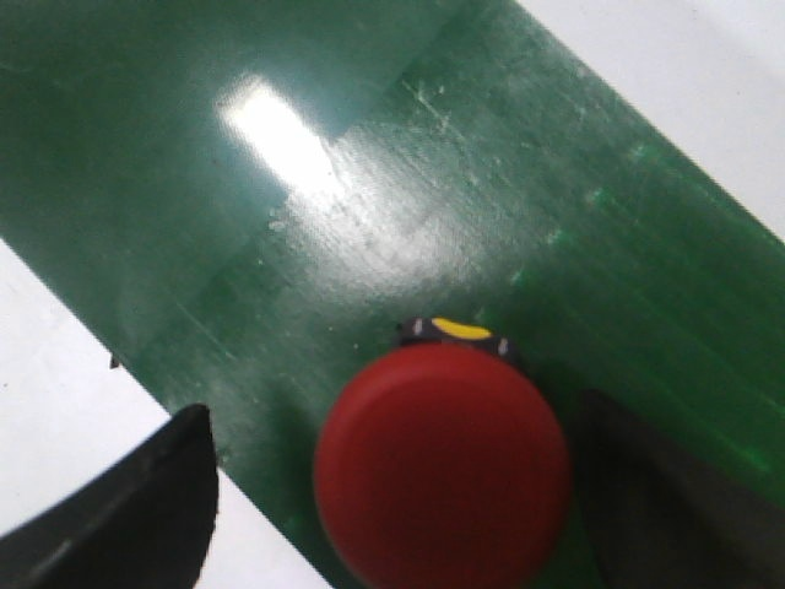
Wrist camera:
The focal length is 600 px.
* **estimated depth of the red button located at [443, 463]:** 4 inches
